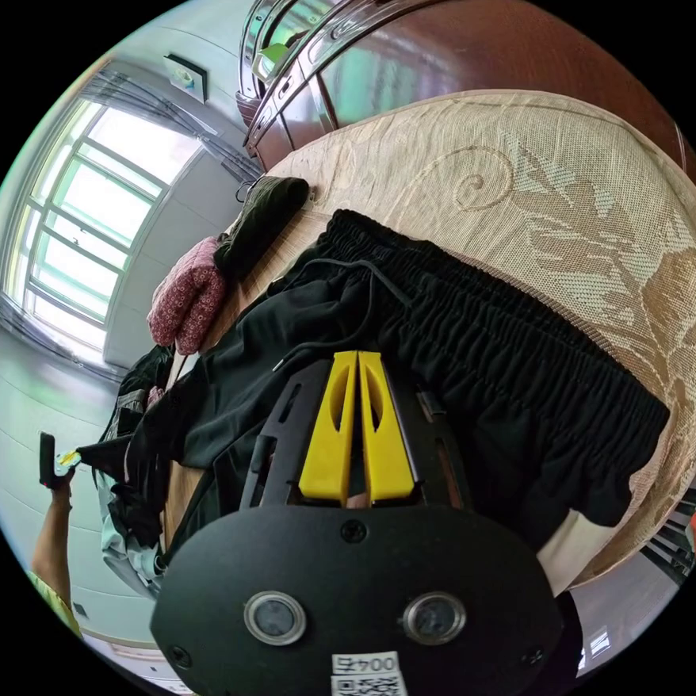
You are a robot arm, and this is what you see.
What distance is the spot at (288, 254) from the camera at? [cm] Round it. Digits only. 45
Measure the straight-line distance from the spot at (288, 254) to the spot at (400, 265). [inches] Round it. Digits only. 14
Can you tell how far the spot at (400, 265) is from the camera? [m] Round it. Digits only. 0.18
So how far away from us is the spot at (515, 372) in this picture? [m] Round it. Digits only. 0.10
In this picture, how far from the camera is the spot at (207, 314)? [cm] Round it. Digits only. 58
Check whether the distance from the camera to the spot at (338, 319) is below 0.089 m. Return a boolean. false
